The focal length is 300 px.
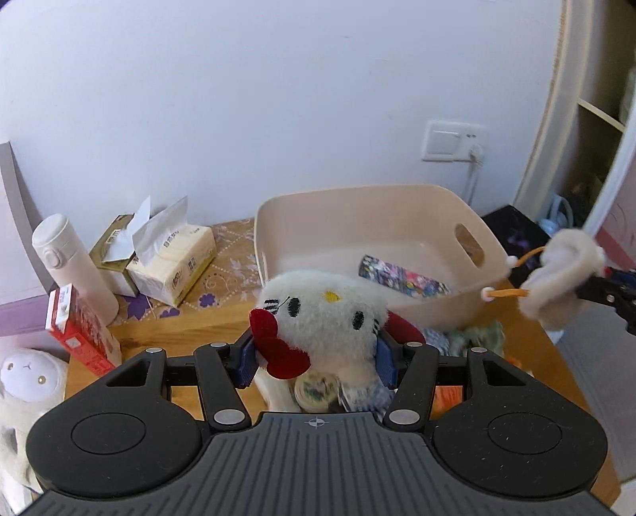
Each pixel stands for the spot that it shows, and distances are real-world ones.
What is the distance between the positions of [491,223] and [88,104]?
878 mm

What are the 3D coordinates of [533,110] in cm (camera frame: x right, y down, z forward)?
(54.1, -37.3, 52.7)

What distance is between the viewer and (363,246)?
18.65 inches

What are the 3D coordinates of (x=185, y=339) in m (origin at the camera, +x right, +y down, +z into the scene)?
(-0.178, 0.107, 0.362)

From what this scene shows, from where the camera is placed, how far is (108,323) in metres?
0.362

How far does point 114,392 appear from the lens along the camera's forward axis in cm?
6.0

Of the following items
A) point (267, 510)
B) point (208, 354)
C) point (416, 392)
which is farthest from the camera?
point (208, 354)

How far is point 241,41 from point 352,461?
46.6 cm

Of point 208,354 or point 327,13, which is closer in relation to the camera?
point 208,354

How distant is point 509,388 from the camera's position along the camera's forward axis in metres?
0.063

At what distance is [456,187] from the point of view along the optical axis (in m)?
0.637

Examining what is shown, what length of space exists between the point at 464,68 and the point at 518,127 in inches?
9.80

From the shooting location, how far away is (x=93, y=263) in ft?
1.200

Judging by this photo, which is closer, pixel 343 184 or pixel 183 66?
pixel 183 66

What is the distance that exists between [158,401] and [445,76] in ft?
1.971

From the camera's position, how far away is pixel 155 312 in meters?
0.389

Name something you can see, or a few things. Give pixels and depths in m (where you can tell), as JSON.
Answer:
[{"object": "white flask", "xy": [67, 261], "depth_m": 0.272}, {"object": "wooden table", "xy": [191, 330], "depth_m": 0.373}, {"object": "round tin", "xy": [315, 391], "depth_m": 0.300}, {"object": "white kitty plush", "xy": [330, 317], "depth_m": 0.121}, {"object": "sheep plush", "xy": [28, 377]}, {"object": "red box", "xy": [79, 330], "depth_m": 0.239}]

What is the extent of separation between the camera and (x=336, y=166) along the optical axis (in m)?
0.525
